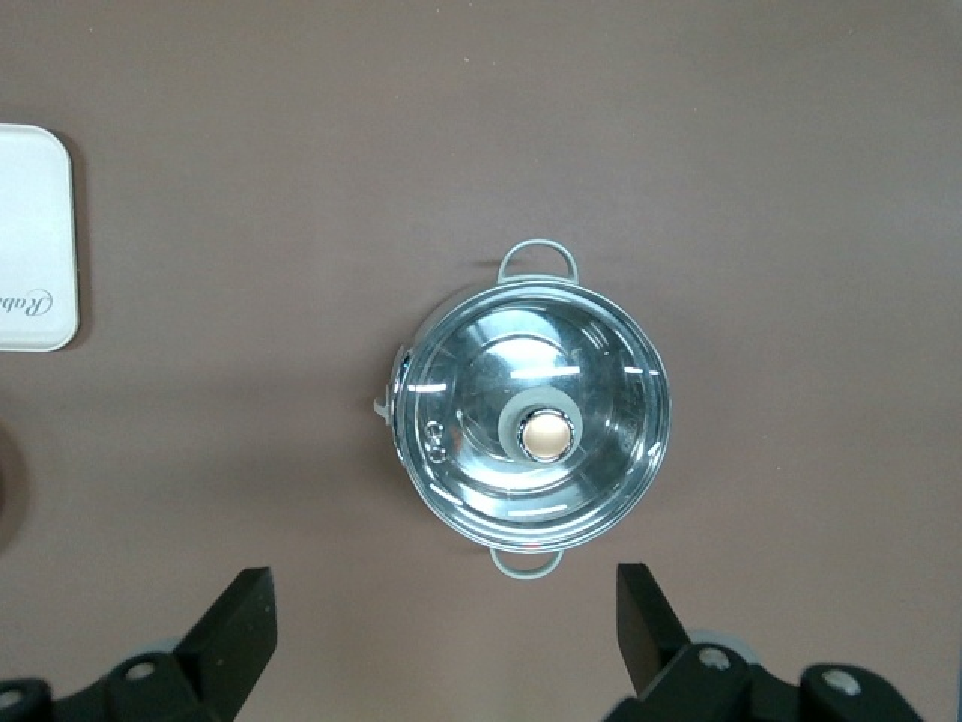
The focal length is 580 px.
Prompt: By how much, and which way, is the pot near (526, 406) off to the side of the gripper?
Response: right 4.7 centimetres

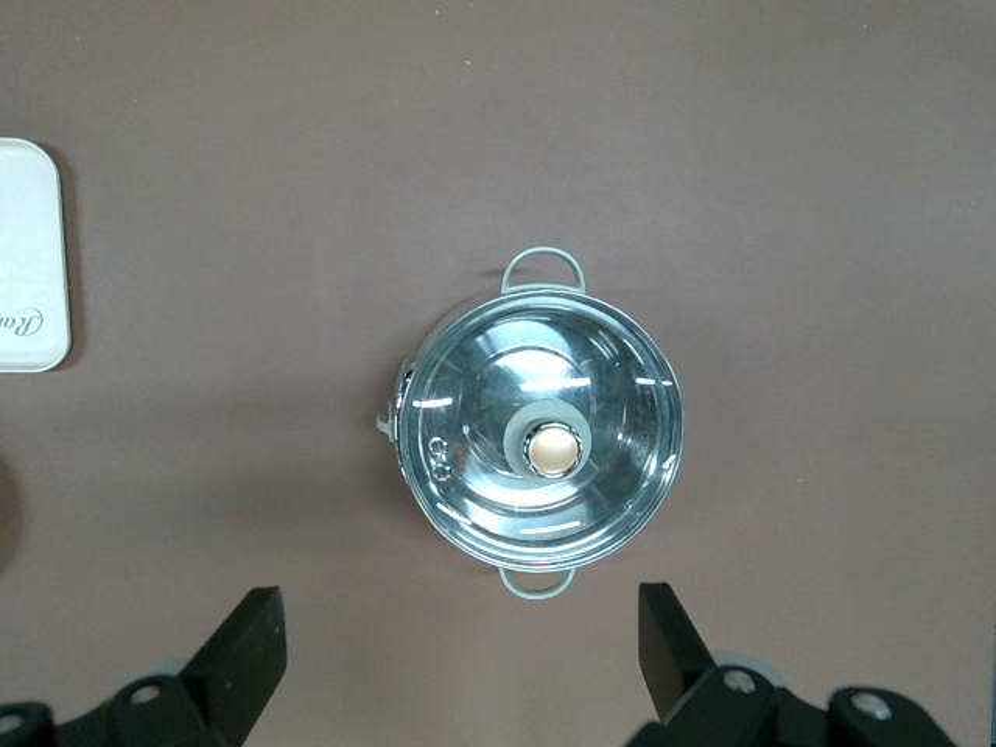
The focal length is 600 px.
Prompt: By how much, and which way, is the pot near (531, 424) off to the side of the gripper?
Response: right 3.6 centimetres

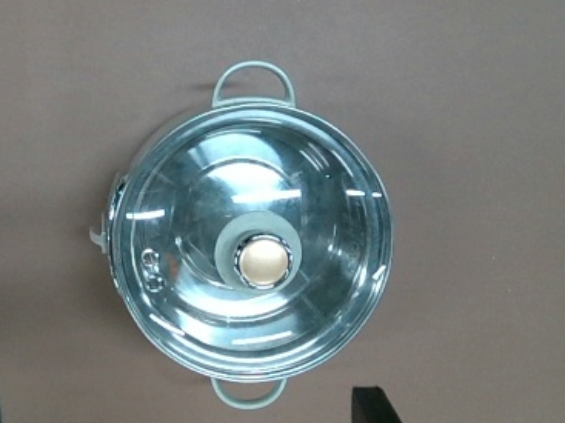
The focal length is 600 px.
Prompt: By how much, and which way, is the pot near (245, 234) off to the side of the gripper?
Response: right 3.6 centimetres

